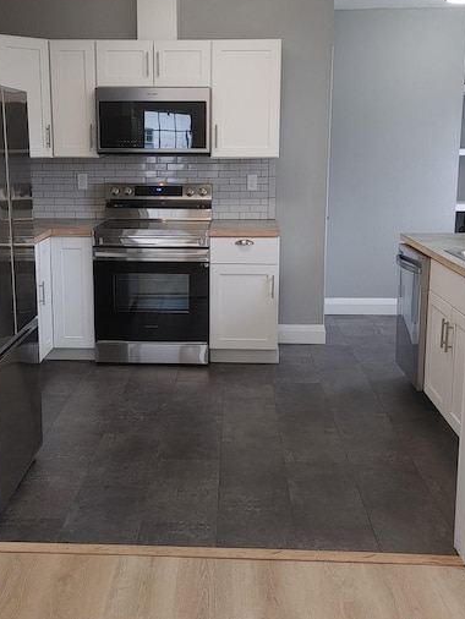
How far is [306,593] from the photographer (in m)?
2.43

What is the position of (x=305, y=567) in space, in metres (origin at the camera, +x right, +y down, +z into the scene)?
(0.25, 0.89, 2.58)

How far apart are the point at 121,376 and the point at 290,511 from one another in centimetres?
198

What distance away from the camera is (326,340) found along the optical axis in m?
5.55

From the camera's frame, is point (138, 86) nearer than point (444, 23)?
Yes

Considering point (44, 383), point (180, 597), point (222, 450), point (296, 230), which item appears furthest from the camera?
point (296, 230)

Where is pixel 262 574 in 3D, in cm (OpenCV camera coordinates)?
(10, 90, 253)

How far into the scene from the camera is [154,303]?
4806 mm

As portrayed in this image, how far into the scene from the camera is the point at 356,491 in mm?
3176

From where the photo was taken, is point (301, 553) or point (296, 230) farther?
point (296, 230)

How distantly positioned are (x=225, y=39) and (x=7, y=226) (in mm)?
2606

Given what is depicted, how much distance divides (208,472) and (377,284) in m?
3.39

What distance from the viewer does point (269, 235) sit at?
4.72 metres

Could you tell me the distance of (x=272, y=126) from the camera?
486cm

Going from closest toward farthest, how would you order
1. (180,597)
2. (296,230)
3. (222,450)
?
1. (180,597)
2. (222,450)
3. (296,230)

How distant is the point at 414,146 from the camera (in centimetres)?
603

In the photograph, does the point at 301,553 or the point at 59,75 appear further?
the point at 59,75

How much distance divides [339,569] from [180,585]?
0.55 m

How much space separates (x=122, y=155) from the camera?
5.16m

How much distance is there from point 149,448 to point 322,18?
3.17m

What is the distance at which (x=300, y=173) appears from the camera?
5.27 metres

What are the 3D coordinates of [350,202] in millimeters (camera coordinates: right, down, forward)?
(975, -889, 6133)

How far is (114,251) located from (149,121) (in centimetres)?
89
